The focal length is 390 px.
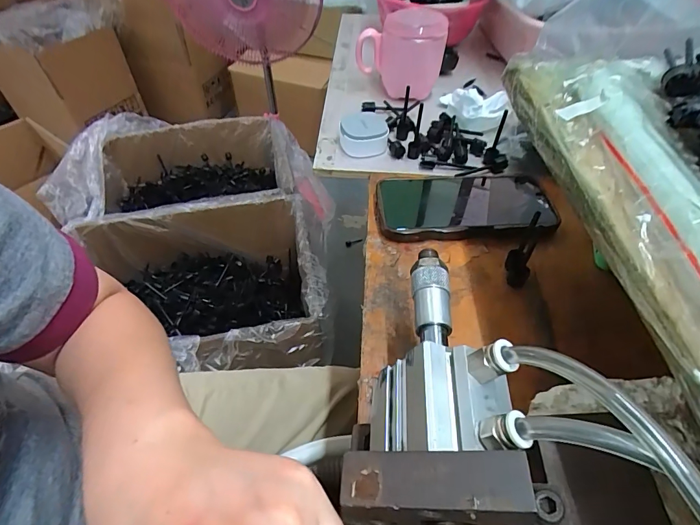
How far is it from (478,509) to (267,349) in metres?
0.496

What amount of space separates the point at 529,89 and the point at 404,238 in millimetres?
150

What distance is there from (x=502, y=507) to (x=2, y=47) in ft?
6.413

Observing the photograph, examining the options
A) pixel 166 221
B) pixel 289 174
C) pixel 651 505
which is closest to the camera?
pixel 651 505

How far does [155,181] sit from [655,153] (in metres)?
1.102

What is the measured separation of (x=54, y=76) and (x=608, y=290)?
5.697 feet

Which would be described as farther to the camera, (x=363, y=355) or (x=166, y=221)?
(x=166, y=221)

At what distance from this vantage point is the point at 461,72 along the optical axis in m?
0.592

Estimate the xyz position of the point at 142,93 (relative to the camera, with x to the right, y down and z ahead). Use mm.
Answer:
(-889, -722, 1683)

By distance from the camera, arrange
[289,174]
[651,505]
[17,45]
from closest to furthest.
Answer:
[651,505] < [289,174] < [17,45]

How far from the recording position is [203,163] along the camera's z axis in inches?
40.45

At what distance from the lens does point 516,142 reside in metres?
0.431

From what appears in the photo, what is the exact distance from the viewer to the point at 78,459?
0.327m

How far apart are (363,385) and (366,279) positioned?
9.5 centimetres

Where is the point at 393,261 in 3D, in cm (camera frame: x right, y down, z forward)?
(3.8, -0.1, 34.9)

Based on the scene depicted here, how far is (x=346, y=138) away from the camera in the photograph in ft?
1.445

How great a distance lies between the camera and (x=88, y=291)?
0.269 metres

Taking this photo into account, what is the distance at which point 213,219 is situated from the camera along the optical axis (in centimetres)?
79.6

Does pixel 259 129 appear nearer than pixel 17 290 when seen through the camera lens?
No

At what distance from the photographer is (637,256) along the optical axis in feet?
0.566

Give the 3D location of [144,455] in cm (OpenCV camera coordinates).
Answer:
(-8.2, 7.8, 15.8)

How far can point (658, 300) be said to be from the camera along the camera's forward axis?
0.158 m

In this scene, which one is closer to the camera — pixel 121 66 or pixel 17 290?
pixel 17 290
